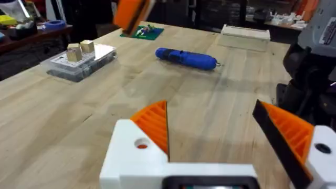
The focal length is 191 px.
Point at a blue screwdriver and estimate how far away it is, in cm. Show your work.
Location: (186, 58)
Edges: (155, 52), (217, 64)
Size in pixels = √((217 - 155)² + (64 - 52)²) = 63 px
Real size ≈ 20.7 cm
Depth = focal length × real size / size in pixels = 191 × 20.7 / 63 = 62.8 cm
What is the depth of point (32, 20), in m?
1.209
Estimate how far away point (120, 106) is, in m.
0.444
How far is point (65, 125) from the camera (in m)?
0.388
